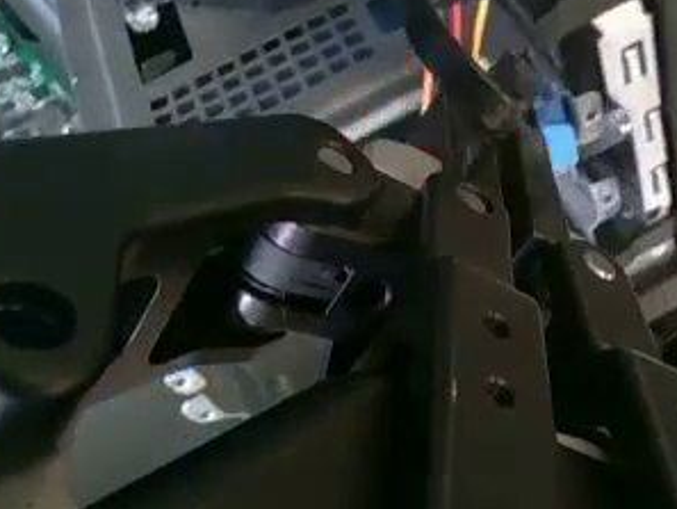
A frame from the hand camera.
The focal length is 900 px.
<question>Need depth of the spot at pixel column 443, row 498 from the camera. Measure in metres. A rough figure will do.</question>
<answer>~0.07 m.</answer>
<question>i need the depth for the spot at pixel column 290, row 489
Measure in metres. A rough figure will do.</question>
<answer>~0.07 m.</answer>
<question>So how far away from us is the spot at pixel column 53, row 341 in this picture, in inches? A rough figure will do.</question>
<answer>~3 in.</answer>
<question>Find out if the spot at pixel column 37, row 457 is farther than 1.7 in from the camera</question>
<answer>Yes.</answer>
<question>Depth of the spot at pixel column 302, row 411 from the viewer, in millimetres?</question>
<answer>~83 mm.</answer>
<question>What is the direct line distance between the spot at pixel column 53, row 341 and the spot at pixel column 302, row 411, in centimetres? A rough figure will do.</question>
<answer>~2 cm.</answer>
